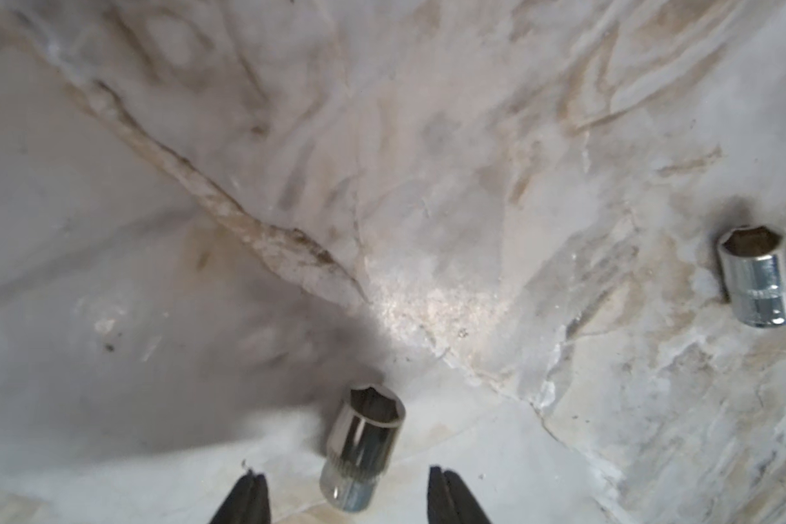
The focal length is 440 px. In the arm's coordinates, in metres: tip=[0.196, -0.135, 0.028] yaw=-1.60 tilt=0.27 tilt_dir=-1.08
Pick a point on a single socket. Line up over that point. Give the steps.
Single socket: pixel (363, 448)
Where the gripper would land: (347, 476)
Error right in the picture ~ 0.004 m
Error up in the picture ~ 0.007 m
Picture right, in the arm's axes = (cos(yaw), sin(yaw)) = (cos(-1.60), sin(-1.60)) = (-0.029, -1.000)
Picture up, in the arm's axes = (-sin(yaw), cos(yaw)) = (1.000, -0.029)
Move = error right * picture right + error up * picture up = 0.004 * (-0.029, -1.000) + 0.007 * (1.000, -0.029) = (0.007, -0.004) m
Goal = tip + move = (0.196, -0.135) + (0.007, -0.004) = (0.203, -0.139) m
Length of the move = sqrt(0.007**2 + (-0.004)**2) = 0.008 m
Already lined up (within 0.02 m)? 0.008 < 0.02, so yes
